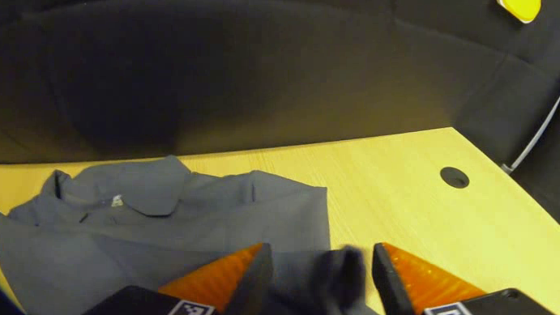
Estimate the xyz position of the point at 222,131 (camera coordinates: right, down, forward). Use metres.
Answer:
(-0.068, -0.033, 0.298)

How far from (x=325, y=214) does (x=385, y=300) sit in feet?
0.599

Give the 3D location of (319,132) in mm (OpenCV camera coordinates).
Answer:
(54, -39, 349)

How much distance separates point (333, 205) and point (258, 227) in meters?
0.100

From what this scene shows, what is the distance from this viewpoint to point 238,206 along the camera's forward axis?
271 millimetres

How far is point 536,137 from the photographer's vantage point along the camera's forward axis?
423 mm

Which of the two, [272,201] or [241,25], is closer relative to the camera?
[241,25]

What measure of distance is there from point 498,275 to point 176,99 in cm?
44.0

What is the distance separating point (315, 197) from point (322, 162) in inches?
3.04

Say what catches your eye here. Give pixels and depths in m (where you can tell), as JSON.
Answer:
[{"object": "yellow table", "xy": [456, 233], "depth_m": 0.267}, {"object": "bunched sleeve", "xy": [339, 298]}, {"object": "grey button shirt", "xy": [148, 225], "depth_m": 0.241}]

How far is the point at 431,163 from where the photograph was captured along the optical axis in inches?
14.54

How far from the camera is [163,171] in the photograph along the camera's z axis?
28.7 cm

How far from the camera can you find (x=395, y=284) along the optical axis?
0.303 ft

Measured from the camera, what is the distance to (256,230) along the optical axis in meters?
0.255

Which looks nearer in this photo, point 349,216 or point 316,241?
point 316,241

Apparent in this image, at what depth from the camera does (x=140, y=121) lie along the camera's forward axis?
0.248 meters

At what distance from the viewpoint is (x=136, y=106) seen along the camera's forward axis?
0.745ft

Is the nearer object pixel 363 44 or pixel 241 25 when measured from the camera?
pixel 241 25
